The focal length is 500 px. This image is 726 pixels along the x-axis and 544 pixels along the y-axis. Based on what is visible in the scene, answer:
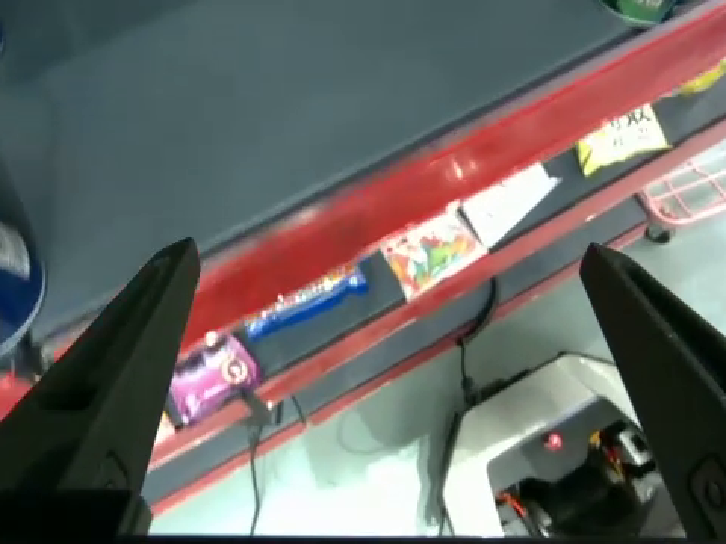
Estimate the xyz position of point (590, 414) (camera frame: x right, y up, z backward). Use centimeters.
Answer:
(42.8, -27.0, -93.3)

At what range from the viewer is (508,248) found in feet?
2.250

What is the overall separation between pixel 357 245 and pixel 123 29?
0.176 m

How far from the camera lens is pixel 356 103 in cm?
25.4

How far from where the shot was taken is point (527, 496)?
35.99 inches

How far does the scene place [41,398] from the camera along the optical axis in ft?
0.260

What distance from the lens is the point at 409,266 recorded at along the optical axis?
25.59 inches

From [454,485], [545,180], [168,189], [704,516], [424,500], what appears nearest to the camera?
[704,516]

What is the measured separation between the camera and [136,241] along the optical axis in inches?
9.19

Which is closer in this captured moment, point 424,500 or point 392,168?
point 392,168

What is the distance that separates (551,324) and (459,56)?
0.997 metres

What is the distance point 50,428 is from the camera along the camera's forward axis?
0.073 meters

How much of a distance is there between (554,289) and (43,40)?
1.110 metres

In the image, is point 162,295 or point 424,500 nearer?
point 162,295

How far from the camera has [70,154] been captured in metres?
0.248

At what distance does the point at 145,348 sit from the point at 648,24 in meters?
0.296

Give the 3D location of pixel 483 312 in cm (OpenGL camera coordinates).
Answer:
(25.7, -8.7, -106.8)

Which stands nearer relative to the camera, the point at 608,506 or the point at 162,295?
the point at 162,295

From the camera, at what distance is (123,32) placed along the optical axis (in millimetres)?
271

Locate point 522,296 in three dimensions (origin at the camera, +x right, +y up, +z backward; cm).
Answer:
(34.9, -5.5, -109.1)

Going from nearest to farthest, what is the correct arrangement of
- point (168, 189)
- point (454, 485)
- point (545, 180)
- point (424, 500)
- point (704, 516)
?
point (704, 516)
point (168, 189)
point (545, 180)
point (454, 485)
point (424, 500)

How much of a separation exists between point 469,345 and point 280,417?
0.450 m

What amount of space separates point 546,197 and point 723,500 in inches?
25.69
